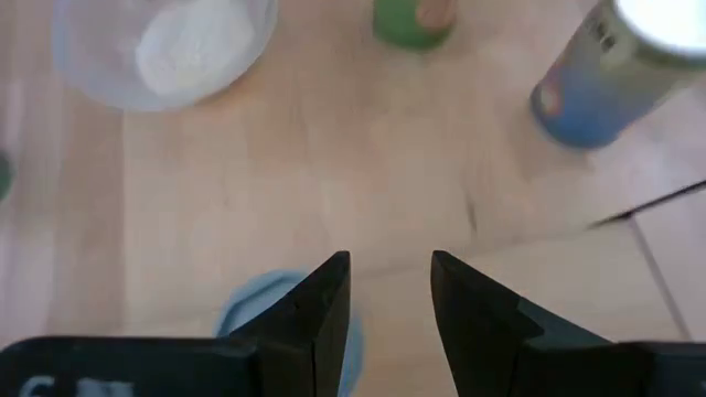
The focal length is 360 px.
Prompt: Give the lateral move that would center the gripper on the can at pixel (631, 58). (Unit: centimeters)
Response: right: 12.4cm

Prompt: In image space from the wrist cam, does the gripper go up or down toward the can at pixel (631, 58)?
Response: up

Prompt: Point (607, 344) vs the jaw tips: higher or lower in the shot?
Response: lower

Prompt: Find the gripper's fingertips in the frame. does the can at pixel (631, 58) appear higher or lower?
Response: higher

